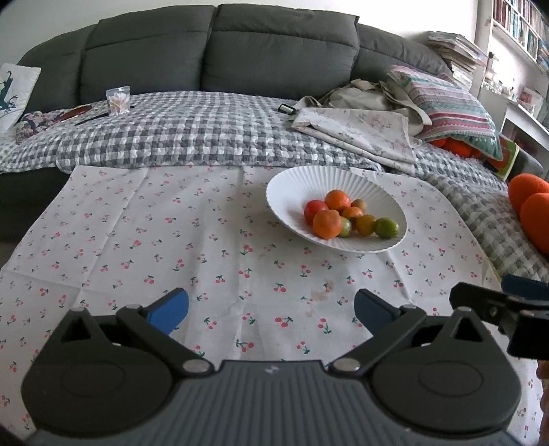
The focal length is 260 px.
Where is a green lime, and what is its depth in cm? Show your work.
Position in the image: (387, 227)
Endpoints: (386, 217), (386, 239)
Span in pixels = 239 - 217 = 22 px
Physical span: about 2.9 cm
Distance from the camera = focal length * physical span / span in pixels = 260 * 2.9 / 22 = 34.3 cm
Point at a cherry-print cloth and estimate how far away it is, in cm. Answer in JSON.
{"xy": [137, 240], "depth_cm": 31.8}
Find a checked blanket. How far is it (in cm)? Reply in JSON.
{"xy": [192, 137], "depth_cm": 47.8}
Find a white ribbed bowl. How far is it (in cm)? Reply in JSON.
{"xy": [292, 185], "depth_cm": 40.6}
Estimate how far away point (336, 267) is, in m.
0.32
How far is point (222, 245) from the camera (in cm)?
32.5
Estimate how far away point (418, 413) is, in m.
0.04
